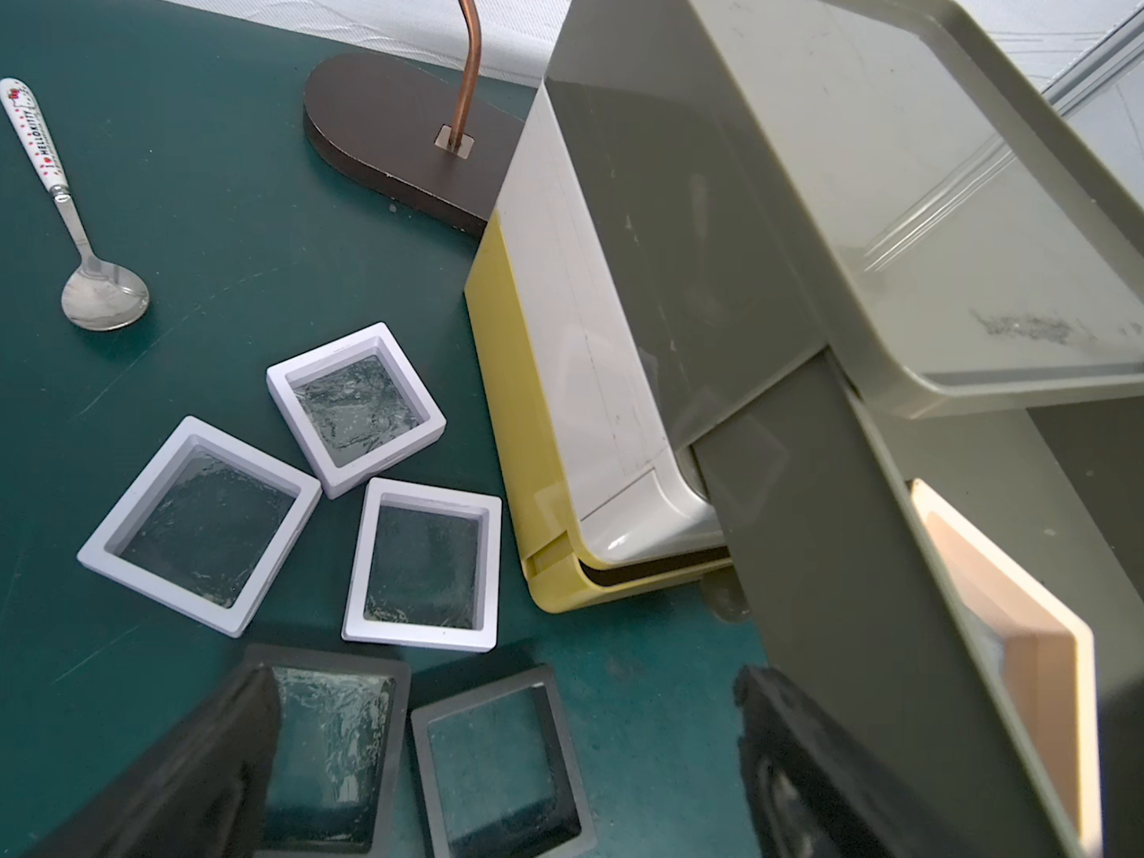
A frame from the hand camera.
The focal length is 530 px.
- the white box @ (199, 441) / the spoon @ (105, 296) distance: 8.6 cm
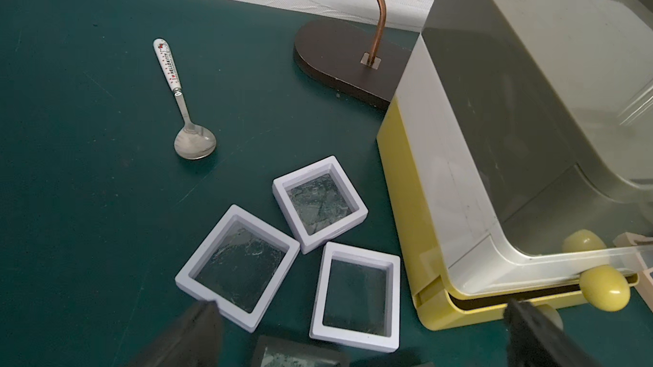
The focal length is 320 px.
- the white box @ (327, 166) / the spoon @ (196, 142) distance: 12.7 cm
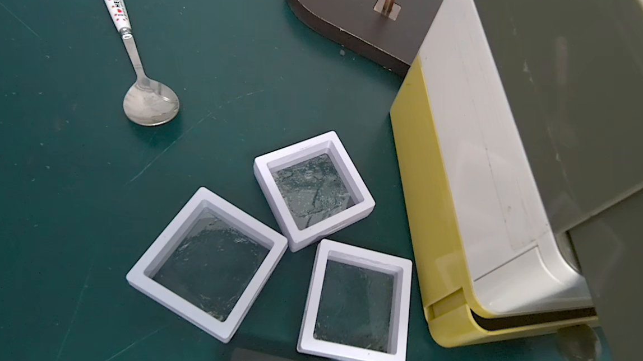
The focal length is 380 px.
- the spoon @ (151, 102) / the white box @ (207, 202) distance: 8.6 cm
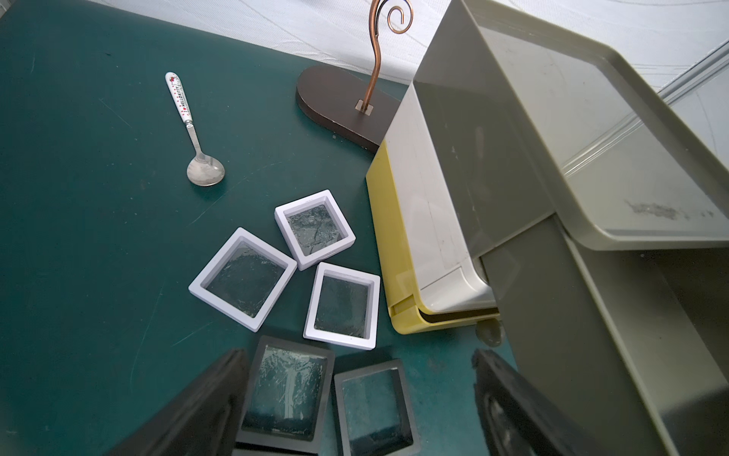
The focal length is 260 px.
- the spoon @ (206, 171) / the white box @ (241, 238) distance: 8.4 cm
